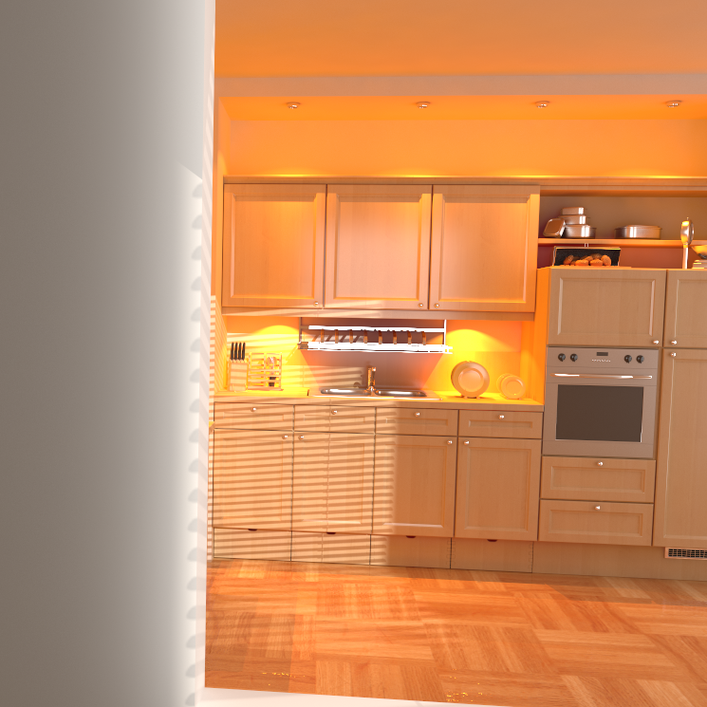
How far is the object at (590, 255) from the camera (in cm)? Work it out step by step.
Opposite edges: (551, 255), (619, 255)
Physical span ≈ 37.8 cm
Apparent span = 619 − 551 = 68 px
Focal length ≈ 840 px
Depth = focal length × physical span / apparent span = 840 × 37.8 / 68 = 466.9 cm
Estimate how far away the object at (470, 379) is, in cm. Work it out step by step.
Opposite edges: (450, 379), (489, 379)
Physical span ≈ 22.0 cm
Apparent span = 489 − 450 = 39 px
Depth = focal length × physical span / apparent span = 840 × 22.0 / 39 = 473.8 cm
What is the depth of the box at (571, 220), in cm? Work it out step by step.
Opposite edges: (557, 218), (587, 217)
Physical span ≈ 17.8 cm
Apparent span = √((587 − 557)² + (218 − 217)²) = 30 px
Depth = focal length × physical span / apparent span = 840 × 17.8 / 30 = 498.4 cm
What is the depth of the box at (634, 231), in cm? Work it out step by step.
Opposite edges: (615, 231), (660, 231)
Physical span ≈ 26.5 cm
Apparent span = 660 − 615 = 45 px
Depth = focal length × physical span / apparent span = 840 × 26.5 / 45 = 494.7 cm
